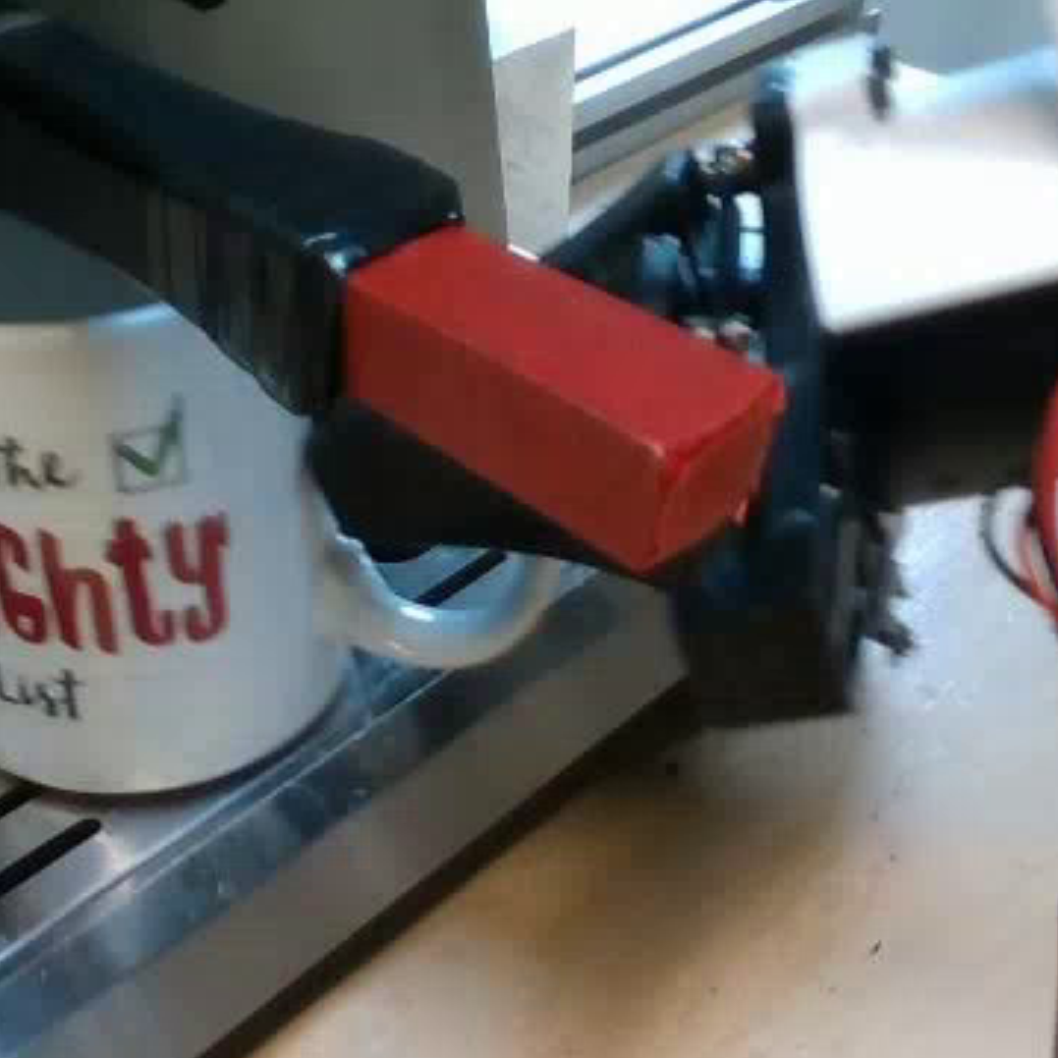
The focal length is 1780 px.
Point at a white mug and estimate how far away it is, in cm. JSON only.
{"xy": [139, 593], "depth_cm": 29.6}
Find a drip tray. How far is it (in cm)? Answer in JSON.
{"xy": [81, 941], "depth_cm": 30.4}
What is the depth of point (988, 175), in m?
0.240
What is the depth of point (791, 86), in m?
0.254
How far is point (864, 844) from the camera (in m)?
0.394
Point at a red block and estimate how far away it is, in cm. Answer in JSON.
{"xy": [605, 417], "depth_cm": 17.5}
